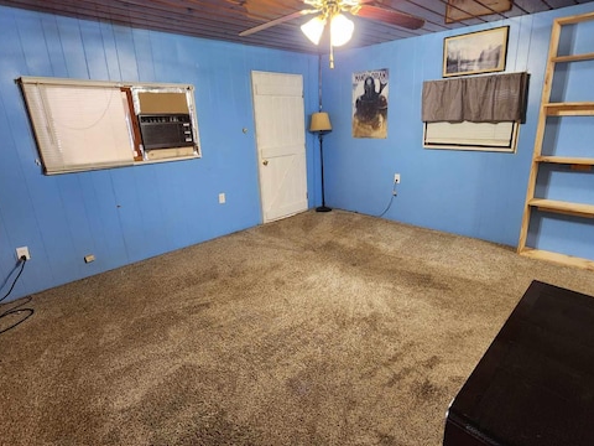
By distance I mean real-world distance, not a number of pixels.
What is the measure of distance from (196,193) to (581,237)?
403 centimetres

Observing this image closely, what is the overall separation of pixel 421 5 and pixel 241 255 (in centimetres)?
282

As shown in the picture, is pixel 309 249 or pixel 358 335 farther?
pixel 309 249

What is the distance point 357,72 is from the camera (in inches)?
173

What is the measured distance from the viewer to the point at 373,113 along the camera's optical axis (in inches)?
171

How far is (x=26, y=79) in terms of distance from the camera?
2744mm

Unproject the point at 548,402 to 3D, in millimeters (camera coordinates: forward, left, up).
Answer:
(858, -688, -488)

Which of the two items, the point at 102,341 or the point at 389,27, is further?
the point at 389,27

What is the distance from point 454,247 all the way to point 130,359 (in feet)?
10.3

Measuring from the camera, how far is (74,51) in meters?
2.94

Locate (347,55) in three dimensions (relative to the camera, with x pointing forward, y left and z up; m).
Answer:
(4.44, -0.69, 2.25)

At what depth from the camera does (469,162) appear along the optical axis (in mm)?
3590

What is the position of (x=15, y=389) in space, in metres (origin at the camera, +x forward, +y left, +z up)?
(1.98, 1.56, -0.93)

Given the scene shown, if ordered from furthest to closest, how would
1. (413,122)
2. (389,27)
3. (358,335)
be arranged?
(413,122) > (389,27) > (358,335)

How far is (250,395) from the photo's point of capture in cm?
179

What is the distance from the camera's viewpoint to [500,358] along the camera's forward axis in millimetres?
1029

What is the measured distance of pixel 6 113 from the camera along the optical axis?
2.76 meters

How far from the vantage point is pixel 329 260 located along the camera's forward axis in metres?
3.39

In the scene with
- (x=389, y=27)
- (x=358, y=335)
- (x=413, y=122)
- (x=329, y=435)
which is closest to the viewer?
(x=329, y=435)

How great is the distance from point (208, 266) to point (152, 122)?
1.56 metres

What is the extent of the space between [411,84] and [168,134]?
9.22 feet

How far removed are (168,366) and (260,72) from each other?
347 cm

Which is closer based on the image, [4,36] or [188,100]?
[4,36]
